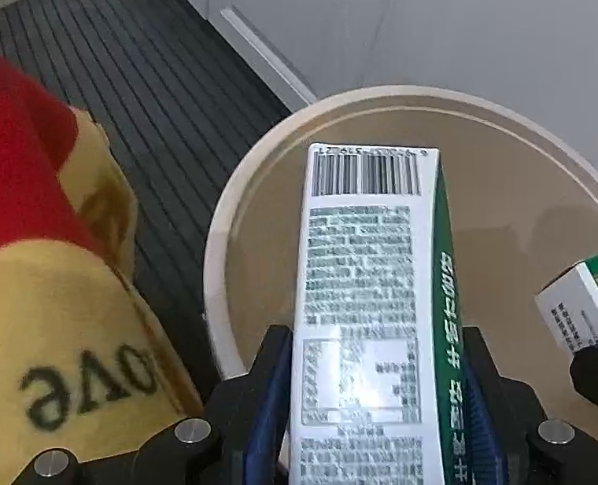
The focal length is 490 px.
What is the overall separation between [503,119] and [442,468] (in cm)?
26.3

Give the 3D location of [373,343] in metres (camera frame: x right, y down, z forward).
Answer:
(0.015, 0.021, 0.100)

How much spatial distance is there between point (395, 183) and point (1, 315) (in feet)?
0.382

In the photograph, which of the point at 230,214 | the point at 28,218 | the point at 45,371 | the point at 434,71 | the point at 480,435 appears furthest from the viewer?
the point at 434,71

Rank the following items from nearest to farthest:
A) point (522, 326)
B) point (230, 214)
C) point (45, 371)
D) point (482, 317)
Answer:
point (45, 371) → point (230, 214) → point (522, 326) → point (482, 317)

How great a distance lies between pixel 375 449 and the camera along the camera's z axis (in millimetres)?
90

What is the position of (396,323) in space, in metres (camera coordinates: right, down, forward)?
(0.021, 0.017, 0.101)

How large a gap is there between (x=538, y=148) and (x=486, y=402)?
0.844 feet

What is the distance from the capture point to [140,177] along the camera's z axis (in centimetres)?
77.5

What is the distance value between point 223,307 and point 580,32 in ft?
1.160

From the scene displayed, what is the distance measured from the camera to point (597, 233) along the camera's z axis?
27.8 cm

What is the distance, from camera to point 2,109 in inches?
6.49

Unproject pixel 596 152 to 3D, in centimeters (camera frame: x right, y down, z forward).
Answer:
(26.3, -8.0, 36.8)

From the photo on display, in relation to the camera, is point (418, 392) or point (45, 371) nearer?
point (418, 392)

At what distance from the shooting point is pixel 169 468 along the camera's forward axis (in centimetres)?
7.0

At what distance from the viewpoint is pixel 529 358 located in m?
0.368

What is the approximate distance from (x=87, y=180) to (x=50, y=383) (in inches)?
8.37

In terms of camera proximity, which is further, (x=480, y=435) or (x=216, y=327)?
(x=216, y=327)

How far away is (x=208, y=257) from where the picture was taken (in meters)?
0.213

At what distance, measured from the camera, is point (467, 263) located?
39.7cm

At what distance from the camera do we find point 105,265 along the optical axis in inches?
6.49

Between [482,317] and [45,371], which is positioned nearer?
[45,371]

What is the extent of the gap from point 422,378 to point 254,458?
0.039m
